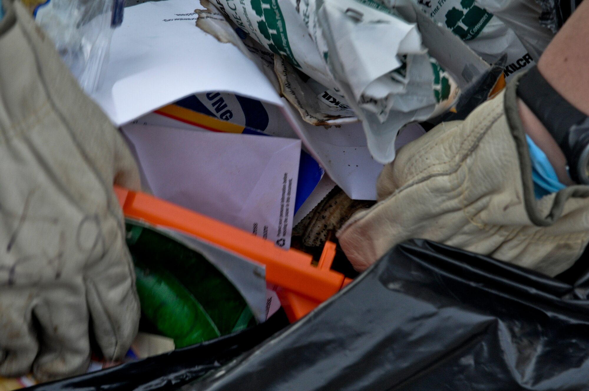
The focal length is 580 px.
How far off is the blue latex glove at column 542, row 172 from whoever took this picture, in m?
Looks like 0.376 metres.
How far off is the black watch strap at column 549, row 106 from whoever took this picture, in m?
Looks like 0.364 metres.
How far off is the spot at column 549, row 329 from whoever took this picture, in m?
Looks like 0.379 metres.
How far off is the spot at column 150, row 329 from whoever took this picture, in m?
Looks like 0.440 metres.
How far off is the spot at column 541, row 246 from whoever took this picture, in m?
Looks like 0.401 metres.
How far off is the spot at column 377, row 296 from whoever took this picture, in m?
Looks like 0.379 metres.
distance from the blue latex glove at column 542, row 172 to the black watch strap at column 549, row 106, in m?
Just about 0.042 metres.
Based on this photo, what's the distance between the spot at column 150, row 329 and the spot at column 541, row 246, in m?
Roughly 0.289 metres in a straight line.
